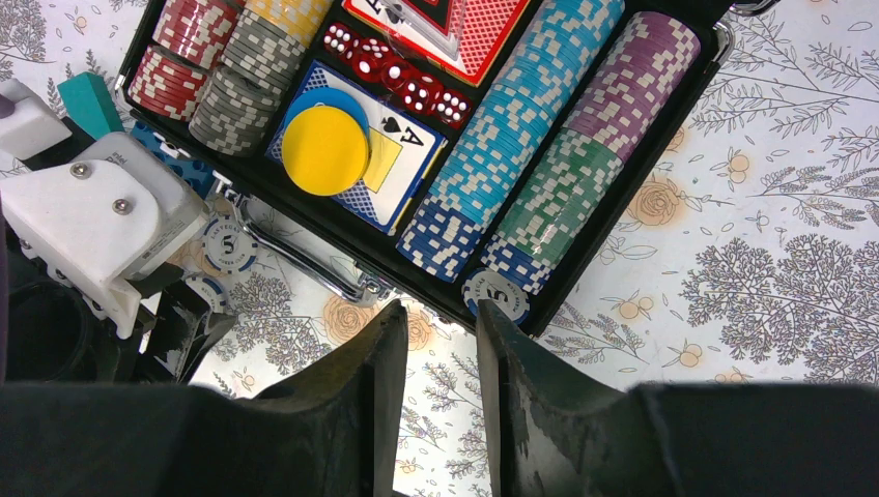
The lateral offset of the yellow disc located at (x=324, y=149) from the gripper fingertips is 6.6 centimetres to the left.
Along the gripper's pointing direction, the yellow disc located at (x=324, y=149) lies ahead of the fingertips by 12.5 centimetres.
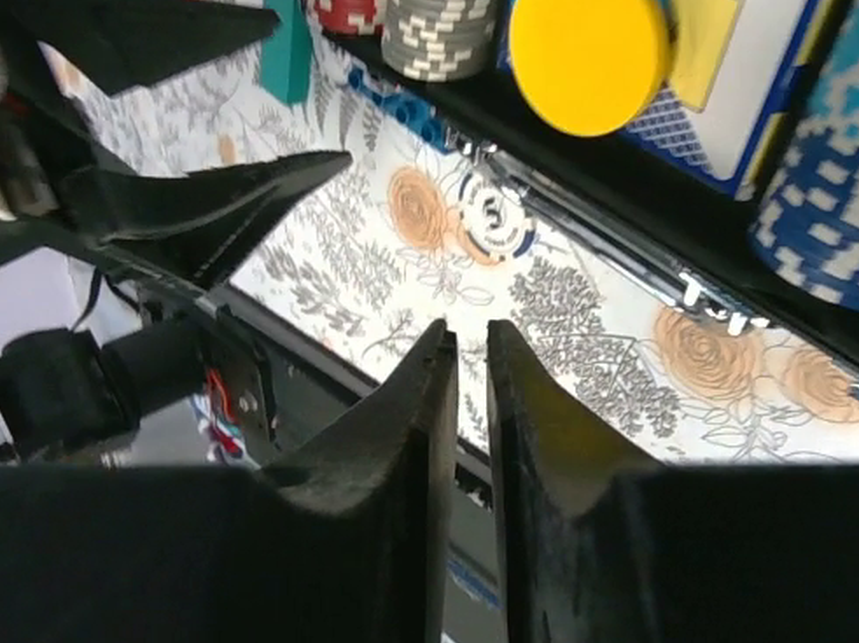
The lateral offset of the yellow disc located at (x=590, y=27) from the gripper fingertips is 3.1 centimetres to the right.
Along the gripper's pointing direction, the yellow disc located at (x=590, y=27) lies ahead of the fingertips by 9.3 centimetres.
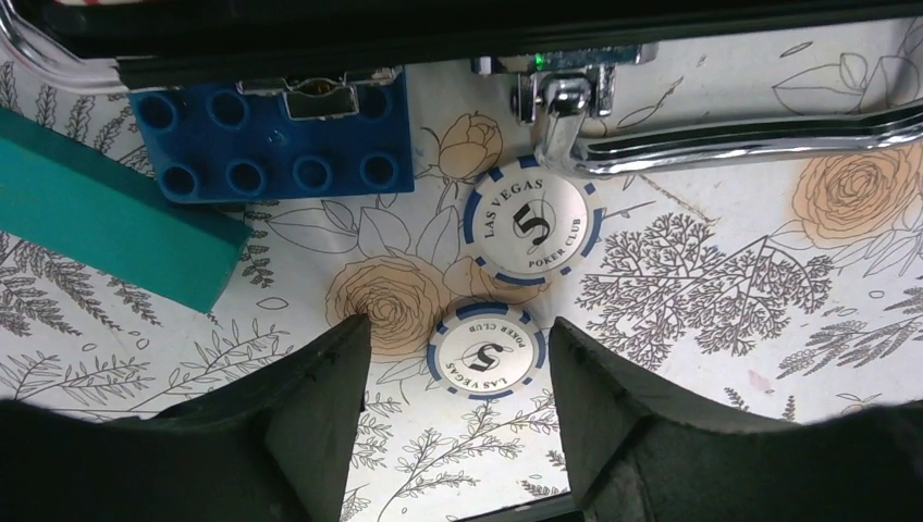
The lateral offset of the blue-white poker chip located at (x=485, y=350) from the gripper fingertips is 1.0 centimetres to the right.
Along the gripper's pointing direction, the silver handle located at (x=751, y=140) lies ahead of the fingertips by 2.0 centimetres.
